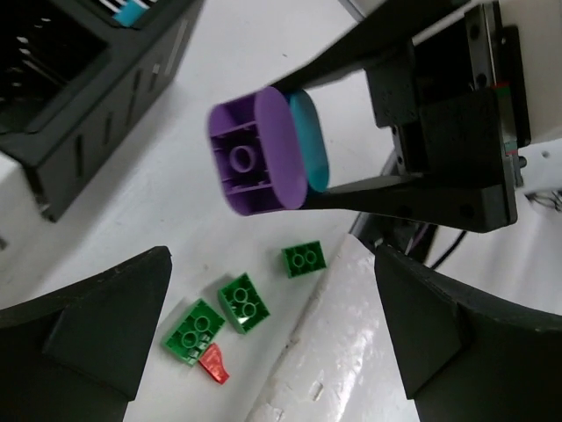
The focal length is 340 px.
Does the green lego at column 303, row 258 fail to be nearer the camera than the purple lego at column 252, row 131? Yes
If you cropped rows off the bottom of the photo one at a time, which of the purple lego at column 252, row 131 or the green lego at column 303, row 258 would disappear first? The green lego
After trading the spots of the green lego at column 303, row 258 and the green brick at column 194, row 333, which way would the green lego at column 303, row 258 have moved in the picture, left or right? Left
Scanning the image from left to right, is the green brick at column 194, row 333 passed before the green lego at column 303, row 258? Yes
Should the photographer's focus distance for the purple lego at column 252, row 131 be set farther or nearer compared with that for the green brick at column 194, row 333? Nearer
